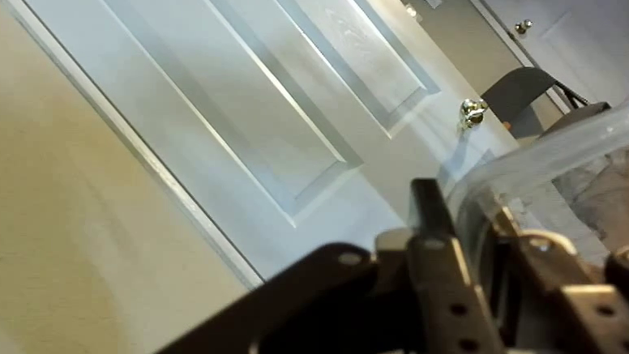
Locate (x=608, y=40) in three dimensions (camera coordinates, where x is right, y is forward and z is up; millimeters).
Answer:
(1627, 3199, 759)

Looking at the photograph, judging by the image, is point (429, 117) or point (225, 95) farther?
point (429, 117)

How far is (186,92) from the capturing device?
1.071m

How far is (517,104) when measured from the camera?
2.840m

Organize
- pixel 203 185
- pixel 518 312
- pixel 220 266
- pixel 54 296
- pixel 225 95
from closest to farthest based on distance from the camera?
1. pixel 518 312
2. pixel 54 296
3. pixel 220 266
4. pixel 203 185
5. pixel 225 95

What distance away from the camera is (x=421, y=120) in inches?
51.99

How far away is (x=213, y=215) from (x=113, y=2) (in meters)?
0.423

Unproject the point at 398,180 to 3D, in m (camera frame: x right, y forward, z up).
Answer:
(0.175, 1.231, -0.006)

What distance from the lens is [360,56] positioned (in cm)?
129.7

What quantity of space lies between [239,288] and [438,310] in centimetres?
88.1

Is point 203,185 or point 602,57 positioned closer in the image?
point 203,185

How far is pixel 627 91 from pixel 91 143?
122.78 inches

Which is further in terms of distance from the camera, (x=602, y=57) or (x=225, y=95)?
(x=602, y=57)

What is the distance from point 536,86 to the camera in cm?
282.9

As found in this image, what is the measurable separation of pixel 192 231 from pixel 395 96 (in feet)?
1.916

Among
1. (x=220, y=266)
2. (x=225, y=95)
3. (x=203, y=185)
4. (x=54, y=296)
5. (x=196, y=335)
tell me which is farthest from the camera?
(x=225, y=95)

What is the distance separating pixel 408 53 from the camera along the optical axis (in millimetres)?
1373

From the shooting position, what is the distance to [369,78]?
128.8 cm

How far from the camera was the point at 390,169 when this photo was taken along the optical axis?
4.027 ft

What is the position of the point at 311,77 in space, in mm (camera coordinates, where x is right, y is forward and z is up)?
(-5, 1212, 205)

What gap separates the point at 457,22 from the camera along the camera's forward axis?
3063mm

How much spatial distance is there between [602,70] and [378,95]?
240.7 centimetres

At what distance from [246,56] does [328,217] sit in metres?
0.352
